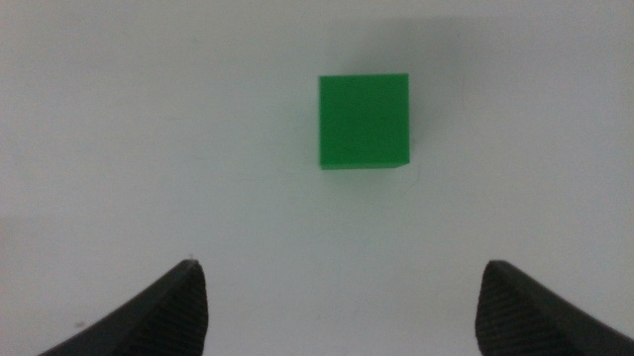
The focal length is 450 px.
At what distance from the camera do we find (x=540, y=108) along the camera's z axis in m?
0.285

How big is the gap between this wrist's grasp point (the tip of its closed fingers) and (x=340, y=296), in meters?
0.172

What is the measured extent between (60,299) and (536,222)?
1.004ft

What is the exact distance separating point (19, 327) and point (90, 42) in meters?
0.190

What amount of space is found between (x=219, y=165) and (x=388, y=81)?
12.1 cm

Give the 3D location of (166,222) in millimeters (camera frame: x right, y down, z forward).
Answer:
(-96, 29, 288)

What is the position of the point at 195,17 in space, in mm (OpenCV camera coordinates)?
(-77, -102, 287)

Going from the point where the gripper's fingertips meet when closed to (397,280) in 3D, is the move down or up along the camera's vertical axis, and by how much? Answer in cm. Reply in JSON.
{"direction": "down", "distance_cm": 3.4}

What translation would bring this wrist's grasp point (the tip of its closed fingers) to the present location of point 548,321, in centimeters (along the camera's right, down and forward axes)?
(3.8, -0.4, -3.2)

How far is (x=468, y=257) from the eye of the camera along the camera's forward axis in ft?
0.929

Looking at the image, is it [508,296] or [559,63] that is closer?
[508,296]

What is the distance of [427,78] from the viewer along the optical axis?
28.7 cm

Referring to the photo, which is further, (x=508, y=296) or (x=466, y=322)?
(x=466, y=322)

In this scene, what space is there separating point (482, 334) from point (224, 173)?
204 millimetres

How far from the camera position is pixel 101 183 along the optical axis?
0.288 meters

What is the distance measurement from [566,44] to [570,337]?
0.261 metres

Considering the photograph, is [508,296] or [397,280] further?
[397,280]

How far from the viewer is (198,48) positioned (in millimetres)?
287

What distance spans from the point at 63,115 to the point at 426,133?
0.232m

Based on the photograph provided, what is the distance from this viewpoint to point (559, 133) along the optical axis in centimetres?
28.4

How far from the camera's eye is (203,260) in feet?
0.942

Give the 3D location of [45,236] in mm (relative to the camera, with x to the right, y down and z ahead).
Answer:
(-175, 38, 289)

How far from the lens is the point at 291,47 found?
288mm

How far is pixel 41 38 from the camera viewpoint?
0.288 metres

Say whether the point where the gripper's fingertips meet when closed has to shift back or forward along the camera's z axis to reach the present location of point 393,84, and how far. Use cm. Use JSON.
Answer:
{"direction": "forward", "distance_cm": 11.7}
